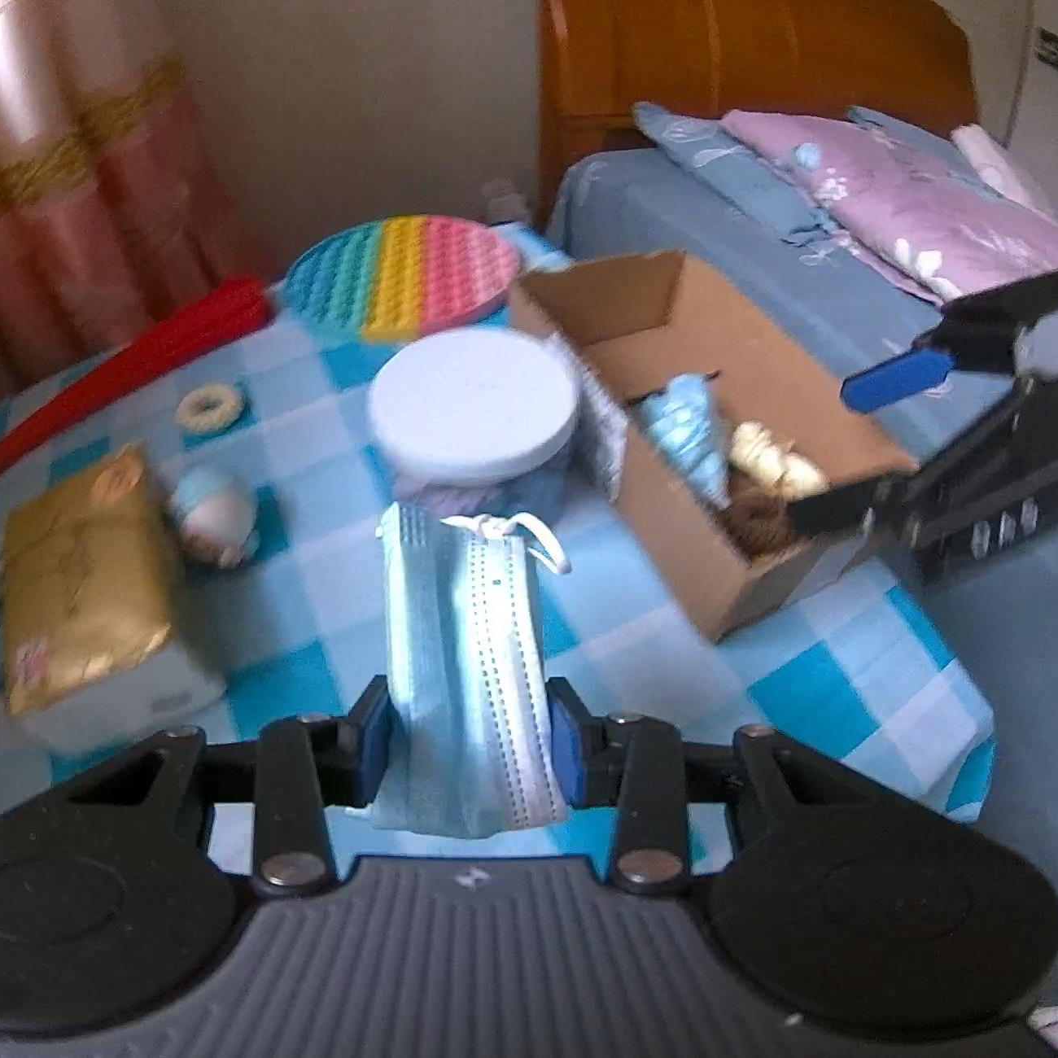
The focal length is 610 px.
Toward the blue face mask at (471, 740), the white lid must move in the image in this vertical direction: down.
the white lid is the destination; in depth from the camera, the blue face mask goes farther
